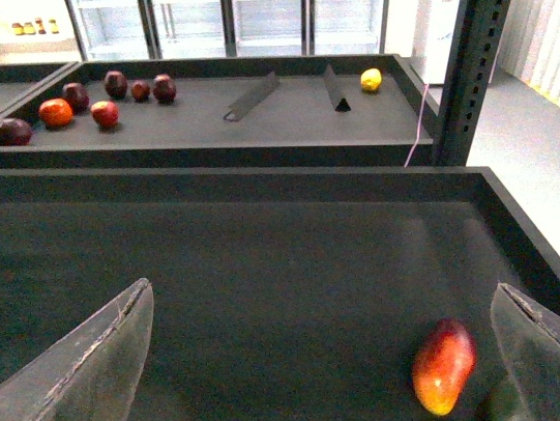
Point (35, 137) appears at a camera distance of 1130 mm.
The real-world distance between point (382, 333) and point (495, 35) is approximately 514 mm.
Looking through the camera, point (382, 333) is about 574 mm away.
